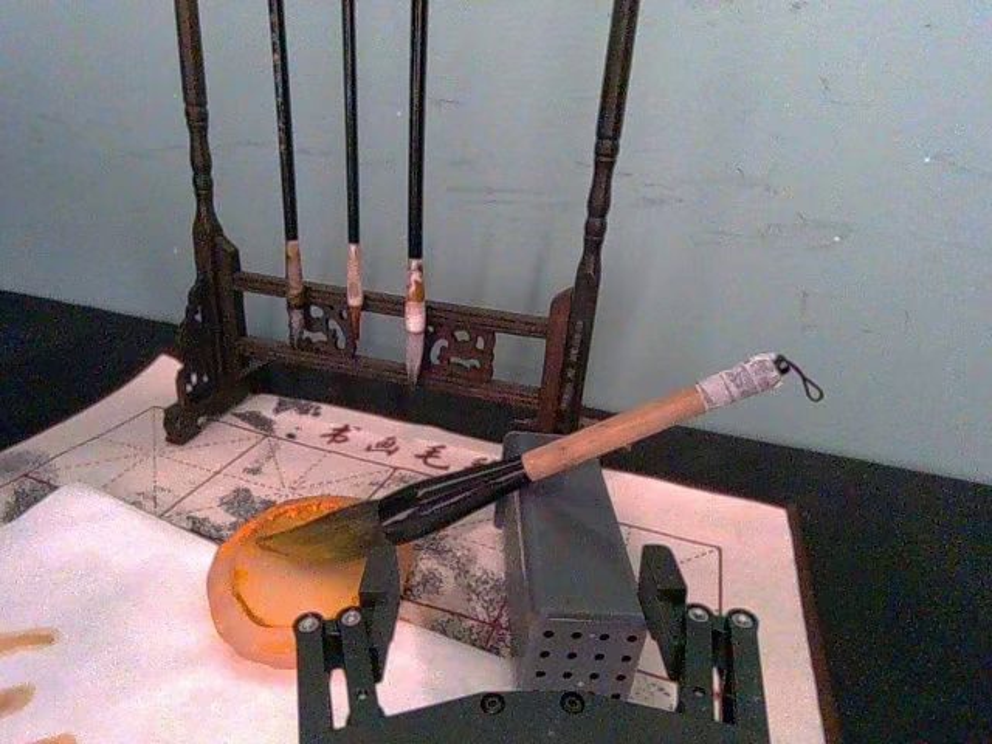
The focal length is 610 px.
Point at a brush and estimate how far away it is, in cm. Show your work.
Location: (419, 510)
Endpoints: (291, 556), (783, 374)
Size in pixels = sqrt((783 - 291)^2 + (556 - 374)^2) = 525 px
Actual size ≈ 23.0 cm
Depth = focal length * actual size / size in pixels = 610 * 23.0 / 525 = 26.7 cm
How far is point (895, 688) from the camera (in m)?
0.270
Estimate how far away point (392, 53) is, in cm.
44.4
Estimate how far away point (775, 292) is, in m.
0.423
